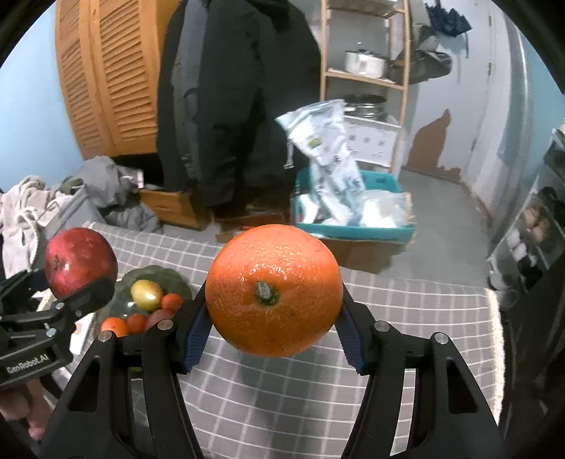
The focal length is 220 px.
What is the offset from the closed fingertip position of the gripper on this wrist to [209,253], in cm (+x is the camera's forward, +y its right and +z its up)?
(33.2, -13.9, -1.8)

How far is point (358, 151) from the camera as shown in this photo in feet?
2.317

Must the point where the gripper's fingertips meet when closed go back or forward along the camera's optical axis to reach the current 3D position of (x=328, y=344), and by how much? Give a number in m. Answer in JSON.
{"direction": "forward", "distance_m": 0.203}

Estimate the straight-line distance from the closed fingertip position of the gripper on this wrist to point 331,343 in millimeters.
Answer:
281

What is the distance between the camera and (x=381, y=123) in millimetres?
605

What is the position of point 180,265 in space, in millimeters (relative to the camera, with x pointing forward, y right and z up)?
(449, -205, -81)

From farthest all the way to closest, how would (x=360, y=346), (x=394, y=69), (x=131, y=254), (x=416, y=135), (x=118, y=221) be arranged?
(x=416, y=135)
(x=118, y=221)
(x=394, y=69)
(x=131, y=254)
(x=360, y=346)

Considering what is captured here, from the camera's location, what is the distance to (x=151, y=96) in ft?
1.893

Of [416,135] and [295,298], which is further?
[416,135]

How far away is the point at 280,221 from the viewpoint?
0.851 meters

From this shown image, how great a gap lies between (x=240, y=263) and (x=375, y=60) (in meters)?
0.820

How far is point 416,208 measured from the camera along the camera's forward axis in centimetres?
113.8

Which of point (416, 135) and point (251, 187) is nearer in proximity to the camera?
point (251, 187)

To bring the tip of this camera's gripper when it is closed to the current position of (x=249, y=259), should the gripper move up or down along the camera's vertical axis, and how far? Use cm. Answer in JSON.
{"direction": "up", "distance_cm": 2.5}

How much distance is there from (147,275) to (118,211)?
636mm

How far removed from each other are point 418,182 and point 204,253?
1576mm

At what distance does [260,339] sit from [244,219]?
83.1cm

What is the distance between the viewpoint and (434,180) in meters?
1.377

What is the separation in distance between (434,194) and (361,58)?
1.174 m

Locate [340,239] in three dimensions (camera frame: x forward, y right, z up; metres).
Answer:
(0.570, 0.183, -0.029)

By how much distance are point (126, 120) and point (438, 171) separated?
209.1 centimetres

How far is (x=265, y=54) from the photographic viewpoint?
0.452 meters

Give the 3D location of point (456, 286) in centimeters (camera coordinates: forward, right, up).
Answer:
(34.8, 41.5, -13.2)

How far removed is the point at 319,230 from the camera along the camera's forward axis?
56.1 centimetres

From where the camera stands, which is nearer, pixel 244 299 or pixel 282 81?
pixel 244 299

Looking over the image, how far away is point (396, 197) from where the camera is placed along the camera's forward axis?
52.0 centimetres

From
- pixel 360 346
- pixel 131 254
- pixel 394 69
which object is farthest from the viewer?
pixel 394 69
